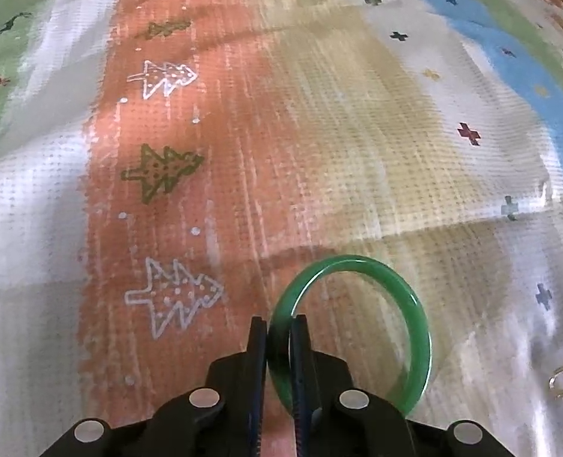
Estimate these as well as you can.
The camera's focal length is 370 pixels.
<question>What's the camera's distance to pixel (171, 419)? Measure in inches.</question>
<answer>Its depth is about 2.7in.</answer>
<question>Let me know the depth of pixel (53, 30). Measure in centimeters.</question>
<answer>Approximately 22.8cm.</answer>
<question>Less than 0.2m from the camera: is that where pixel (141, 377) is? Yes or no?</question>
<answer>yes</answer>
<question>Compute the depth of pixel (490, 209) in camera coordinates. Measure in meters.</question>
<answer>About 0.192m.</answer>
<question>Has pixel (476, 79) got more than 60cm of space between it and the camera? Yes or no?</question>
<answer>no</answer>
